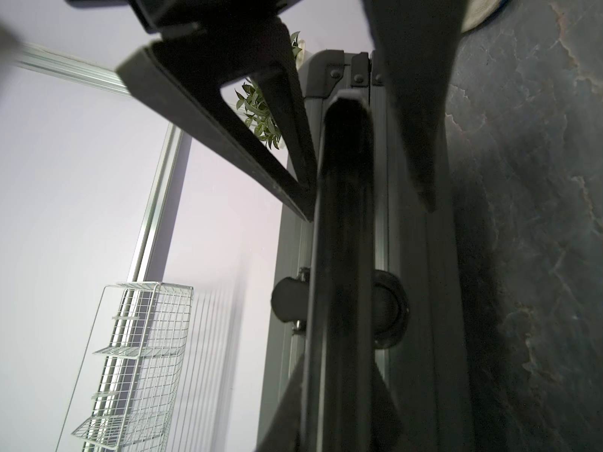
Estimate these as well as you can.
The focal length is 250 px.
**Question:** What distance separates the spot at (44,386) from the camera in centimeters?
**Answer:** Around 52.4 cm.

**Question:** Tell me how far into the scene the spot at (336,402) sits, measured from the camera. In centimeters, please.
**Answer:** 4.9 cm.

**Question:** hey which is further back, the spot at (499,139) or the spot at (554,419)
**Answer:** It would be the spot at (499,139).

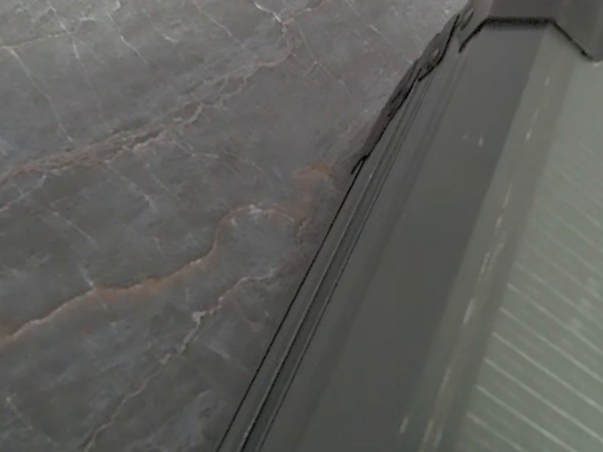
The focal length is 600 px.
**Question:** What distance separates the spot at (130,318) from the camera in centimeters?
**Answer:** Around 17.9 cm.

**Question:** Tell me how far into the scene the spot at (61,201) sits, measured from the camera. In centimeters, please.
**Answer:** 18.5 cm.

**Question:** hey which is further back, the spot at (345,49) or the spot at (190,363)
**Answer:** It would be the spot at (345,49).

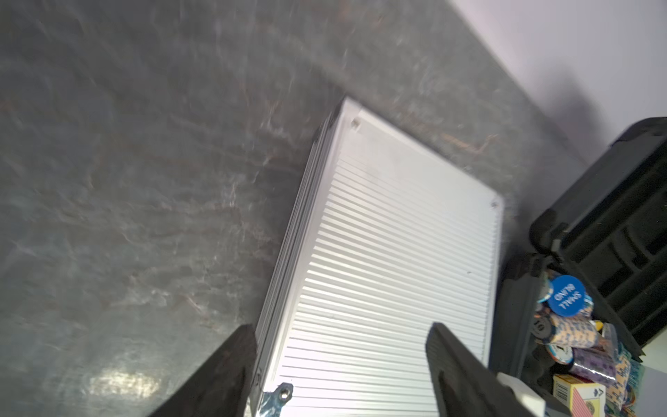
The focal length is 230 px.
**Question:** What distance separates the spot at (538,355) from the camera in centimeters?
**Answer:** Around 30.9 cm.

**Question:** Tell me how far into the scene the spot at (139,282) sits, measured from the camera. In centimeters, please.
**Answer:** 16.6 cm.

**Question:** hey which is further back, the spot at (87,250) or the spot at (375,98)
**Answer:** It would be the spot at (375,98).

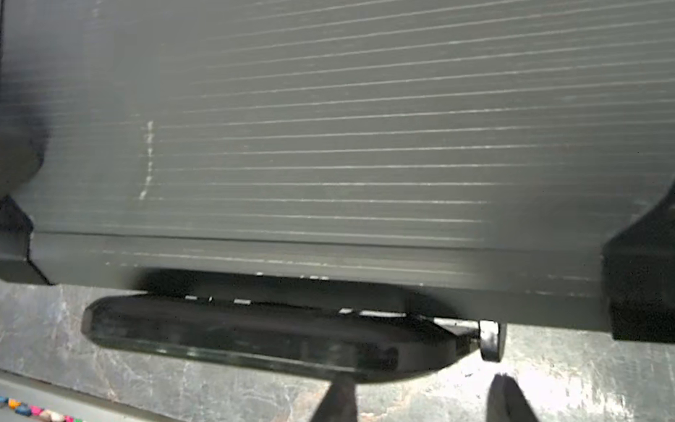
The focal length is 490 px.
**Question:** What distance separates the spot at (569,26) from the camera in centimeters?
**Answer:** Around 11.3 cm.

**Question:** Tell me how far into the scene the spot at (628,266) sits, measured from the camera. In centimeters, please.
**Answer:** 10.6 cm.

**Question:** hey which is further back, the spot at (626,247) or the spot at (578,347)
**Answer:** It would be the spot at (578,347).

